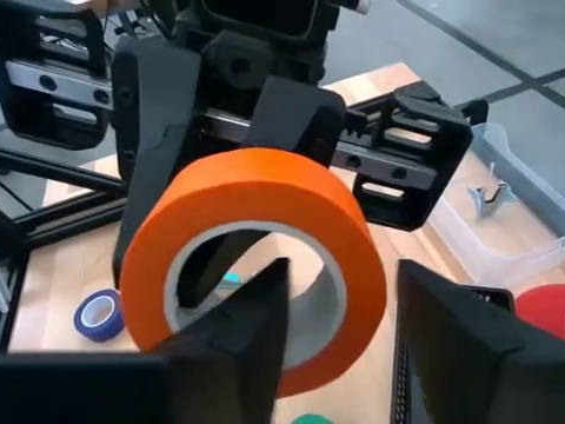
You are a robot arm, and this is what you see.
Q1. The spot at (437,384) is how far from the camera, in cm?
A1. Roughly 7.9cm from the viewpoint.

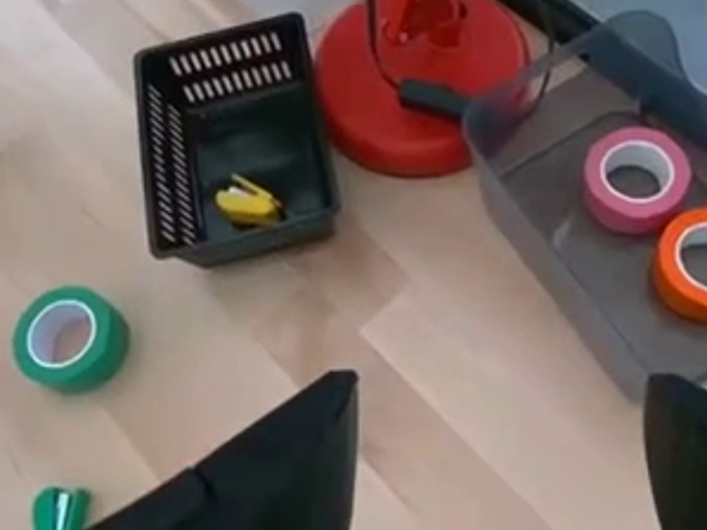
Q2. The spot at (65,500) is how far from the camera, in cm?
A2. Roughly 44.4cm from the viewpoint.

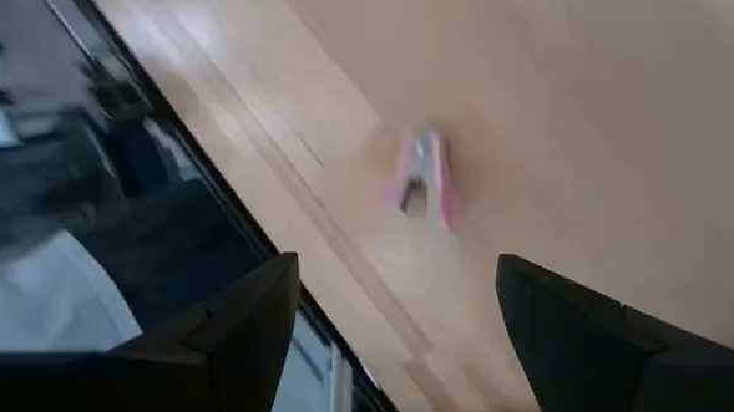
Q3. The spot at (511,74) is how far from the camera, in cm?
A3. Roughly 19.9cm from the viewpoint.

